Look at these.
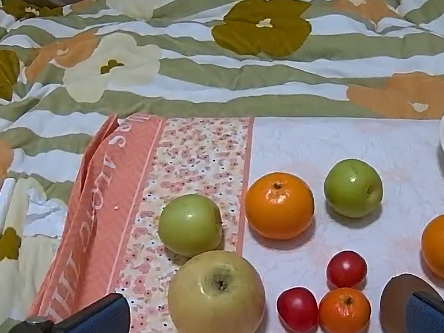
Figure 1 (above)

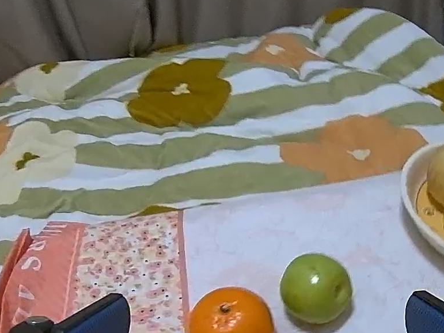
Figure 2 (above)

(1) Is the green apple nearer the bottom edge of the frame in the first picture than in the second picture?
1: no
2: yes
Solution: 1
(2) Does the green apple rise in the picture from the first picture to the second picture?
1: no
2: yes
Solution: 1
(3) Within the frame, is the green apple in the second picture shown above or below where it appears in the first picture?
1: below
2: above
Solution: 1
